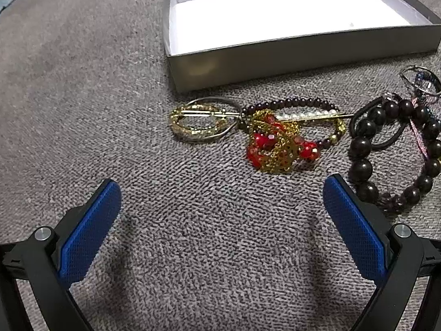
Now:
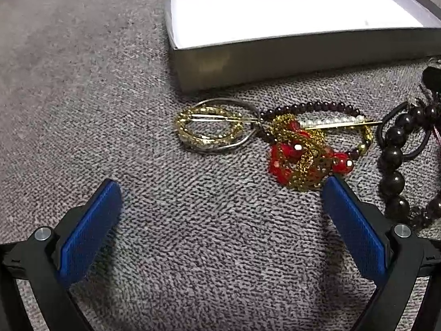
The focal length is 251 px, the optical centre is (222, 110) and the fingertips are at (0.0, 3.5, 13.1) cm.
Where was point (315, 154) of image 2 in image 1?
[284, 142]
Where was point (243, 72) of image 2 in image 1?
[231, 74]
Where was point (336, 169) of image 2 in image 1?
[305, 155]
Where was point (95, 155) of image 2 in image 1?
[103, 145]
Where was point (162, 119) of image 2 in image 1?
[160, 116]
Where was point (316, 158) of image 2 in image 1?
[284, 146]
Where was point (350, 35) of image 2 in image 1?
[333, 36]
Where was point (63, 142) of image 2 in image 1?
[75, 136]
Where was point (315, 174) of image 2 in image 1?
[284, 159]
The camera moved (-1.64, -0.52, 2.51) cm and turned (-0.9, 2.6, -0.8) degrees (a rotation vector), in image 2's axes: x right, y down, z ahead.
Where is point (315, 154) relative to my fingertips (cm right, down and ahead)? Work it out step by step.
Match in image 1: (284, 142)
Lens distortion: small
With the camera's turn undone = (284, 142) rotated by (0.9, -2.6, 0.8) degrees = (272, 138)
Shift in x = 272 - 315 = -43 px
Pixels from centre = 272 - 222 = 50 px
Depth = (focal length * move right - pixels from centre * move ahead) / shift = (251 * (-1.64) - 50 * 2.51) / (-43) = (-411.64 - 125.5) / (-43) = -537.14 / (-43) = 12.5 cm
Right of the camera: about 4.9 cm
Down from the camera: about 2.3 cm
From the fingertips = (right, down, depth) - fingertips = (4.9, 2.3, 12.5) - (0.0, 3.5, 13.1) = (4.9, -1.2, -0.6) cm
Would the fingertips close on that exact spot? maybe
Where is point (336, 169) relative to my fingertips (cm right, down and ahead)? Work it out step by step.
Match in image 1: (305, 155)
Lens distortion: too large to triangulate
Estimated depth: about 11.4 cm
Right of the camera: about 5.7 cm
Down from the camera: about 3.0 cm
From the fingertips = (right, down, depth) - fingertips = (5.7, 3.0, 11.4) - (0.0, 3.5, 13.1) = (5.7, -0.5, -1.7) cm
Would the fingertips close on that exact spot? no
